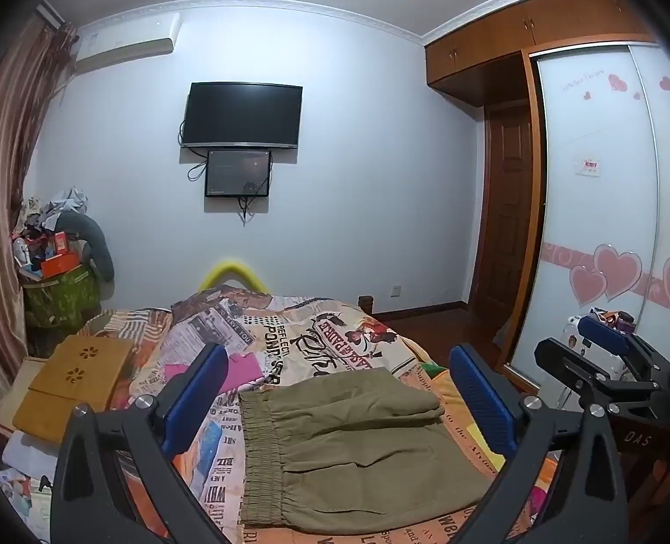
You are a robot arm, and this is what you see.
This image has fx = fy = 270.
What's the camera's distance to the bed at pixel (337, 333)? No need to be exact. 3 ft
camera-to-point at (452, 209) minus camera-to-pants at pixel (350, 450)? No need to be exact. 6 ft
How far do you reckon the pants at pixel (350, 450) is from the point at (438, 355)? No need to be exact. 5 ft
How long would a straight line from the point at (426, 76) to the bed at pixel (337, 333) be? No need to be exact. 7 ft
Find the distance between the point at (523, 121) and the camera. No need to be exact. 5 ft
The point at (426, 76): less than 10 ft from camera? Yes
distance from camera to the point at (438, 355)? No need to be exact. 5 ft
